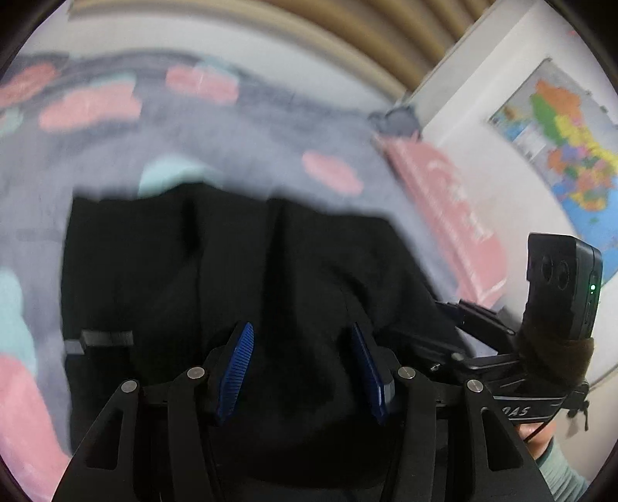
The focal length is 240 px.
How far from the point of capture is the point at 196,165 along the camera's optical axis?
303mm

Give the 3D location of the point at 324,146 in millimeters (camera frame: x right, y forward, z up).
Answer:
(49, 576, 307)

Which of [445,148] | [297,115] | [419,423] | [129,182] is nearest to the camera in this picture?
[419,423]

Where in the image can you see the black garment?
(185, 263)

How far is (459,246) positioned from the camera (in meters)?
0.597

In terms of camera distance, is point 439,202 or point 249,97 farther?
point 439,202

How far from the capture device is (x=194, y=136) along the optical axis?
0.333m

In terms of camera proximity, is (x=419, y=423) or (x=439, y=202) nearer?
(x=419, y=423)

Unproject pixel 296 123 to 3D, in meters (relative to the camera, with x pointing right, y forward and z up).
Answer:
(-0.025, 0.567, 0.374)

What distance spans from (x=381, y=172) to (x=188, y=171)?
578 mm

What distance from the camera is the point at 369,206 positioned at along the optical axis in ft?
1.661

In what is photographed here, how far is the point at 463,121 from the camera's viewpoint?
0.773m

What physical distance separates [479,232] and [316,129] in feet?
1.946

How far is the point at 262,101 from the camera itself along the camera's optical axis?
1.793 ft

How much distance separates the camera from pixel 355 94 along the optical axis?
2.592 ft

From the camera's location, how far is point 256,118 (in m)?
0.481

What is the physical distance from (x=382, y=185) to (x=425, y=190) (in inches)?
6.80

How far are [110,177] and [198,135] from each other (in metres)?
0.183
